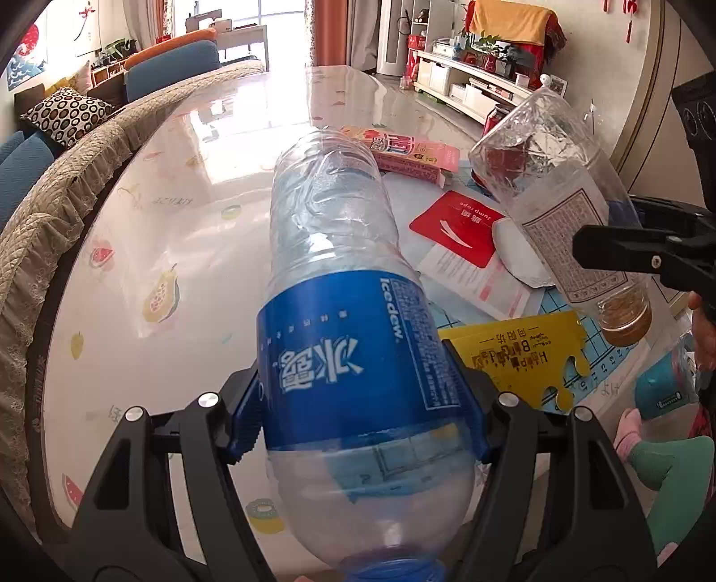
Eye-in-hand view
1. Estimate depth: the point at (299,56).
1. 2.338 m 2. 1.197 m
1
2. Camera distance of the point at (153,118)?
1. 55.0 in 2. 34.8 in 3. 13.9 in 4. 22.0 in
2
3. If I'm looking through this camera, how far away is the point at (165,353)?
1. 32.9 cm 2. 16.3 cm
2
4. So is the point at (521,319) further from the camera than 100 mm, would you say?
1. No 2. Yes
2
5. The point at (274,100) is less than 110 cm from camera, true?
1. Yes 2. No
1
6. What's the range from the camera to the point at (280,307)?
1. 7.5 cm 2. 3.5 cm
1
